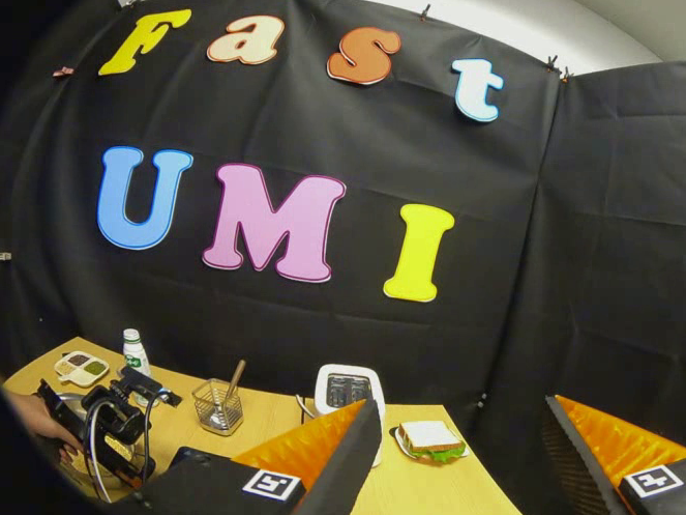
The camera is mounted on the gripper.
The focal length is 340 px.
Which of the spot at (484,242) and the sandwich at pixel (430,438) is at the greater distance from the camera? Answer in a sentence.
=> The spot at (484,242) is further away.
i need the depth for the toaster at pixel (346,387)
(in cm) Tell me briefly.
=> Estimated at 60.1 cm.
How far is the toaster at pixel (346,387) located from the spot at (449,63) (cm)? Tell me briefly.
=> About 117.2 cm apart.
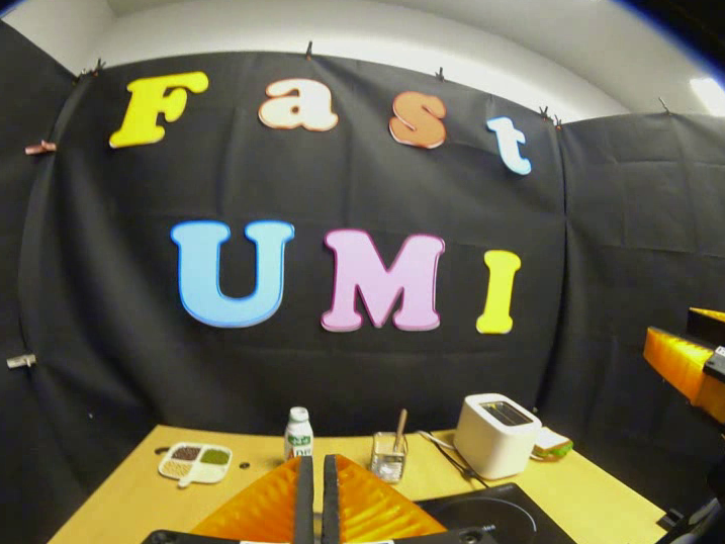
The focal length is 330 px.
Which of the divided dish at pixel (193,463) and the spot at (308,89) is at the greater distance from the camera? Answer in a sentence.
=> The spot at (308,89) is further away.
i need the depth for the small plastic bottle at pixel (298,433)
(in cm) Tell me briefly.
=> Estimated at 56.1 cm.
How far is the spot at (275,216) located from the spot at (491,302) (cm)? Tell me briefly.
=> About 70.6 cm apart.
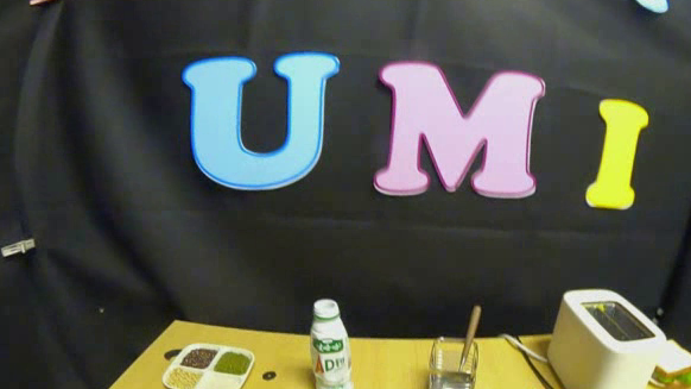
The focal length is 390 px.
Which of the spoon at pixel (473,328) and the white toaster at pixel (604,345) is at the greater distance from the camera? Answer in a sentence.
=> The spoon is further away.
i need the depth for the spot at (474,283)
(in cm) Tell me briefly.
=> Estimated at 78.7 cm.
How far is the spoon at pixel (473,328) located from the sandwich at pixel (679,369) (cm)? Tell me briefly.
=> About 40.9 cm apart.
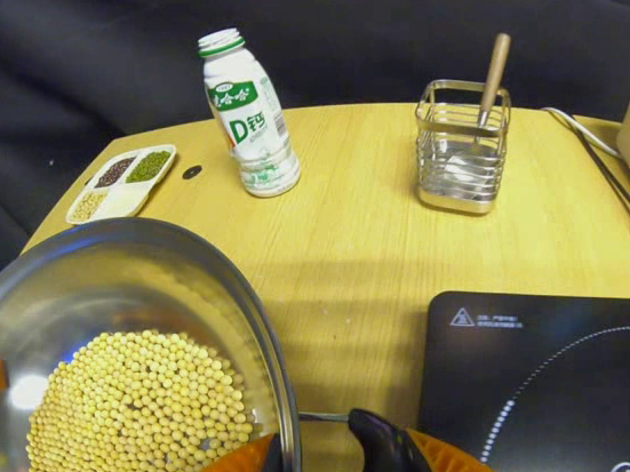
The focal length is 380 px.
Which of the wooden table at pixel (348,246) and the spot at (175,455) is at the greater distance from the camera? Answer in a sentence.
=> The wooden table at pixel (348,246) is further away.
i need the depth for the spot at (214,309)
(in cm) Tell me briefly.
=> Estimated at 19.2 cm.
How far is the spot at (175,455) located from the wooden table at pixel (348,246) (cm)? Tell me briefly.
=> About 23.9 cm apart.
